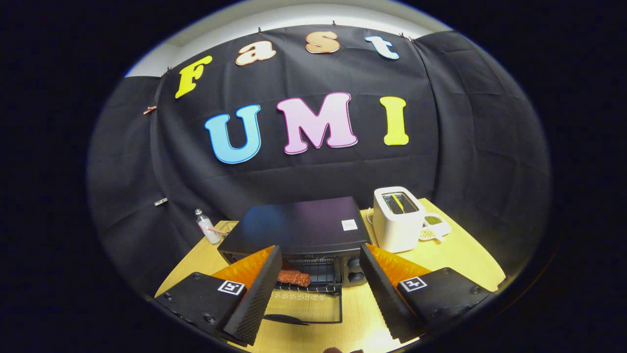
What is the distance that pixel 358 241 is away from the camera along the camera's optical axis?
0.862 feet

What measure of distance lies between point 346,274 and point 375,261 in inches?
8.64

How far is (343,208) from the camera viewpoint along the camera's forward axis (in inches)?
15.32

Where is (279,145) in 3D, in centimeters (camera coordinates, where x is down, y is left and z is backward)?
(-20.7, 18.8, -74.4)

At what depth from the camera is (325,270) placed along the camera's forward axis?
0.366m

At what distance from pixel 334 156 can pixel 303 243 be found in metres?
0.574

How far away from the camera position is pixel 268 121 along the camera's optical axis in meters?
0.704

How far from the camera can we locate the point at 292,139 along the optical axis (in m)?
0.737

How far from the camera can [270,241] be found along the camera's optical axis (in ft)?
0.986

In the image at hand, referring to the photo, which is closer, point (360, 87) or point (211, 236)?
point (211, 236)

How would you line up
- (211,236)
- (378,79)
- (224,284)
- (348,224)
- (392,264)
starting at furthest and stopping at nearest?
(378,79), (211,236), (348,224), (392,264), (224,284)

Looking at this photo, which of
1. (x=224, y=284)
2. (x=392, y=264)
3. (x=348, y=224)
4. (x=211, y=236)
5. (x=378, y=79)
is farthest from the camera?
(x=378, y=79)

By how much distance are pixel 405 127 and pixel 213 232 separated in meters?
1.121

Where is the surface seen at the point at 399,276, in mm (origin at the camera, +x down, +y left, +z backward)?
(70, -53, -77)

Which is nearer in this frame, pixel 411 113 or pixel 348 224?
pixel 348 224

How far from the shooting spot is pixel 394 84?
663 mm

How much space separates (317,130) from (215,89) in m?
0.666

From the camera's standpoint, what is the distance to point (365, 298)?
275mm

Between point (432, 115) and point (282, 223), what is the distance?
1053mm

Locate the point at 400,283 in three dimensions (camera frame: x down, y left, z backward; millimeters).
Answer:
(67, -48, -66)

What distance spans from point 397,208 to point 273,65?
3.103 ft

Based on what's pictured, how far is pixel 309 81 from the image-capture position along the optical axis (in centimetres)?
65.1

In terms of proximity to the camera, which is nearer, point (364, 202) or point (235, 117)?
point (235, 117)
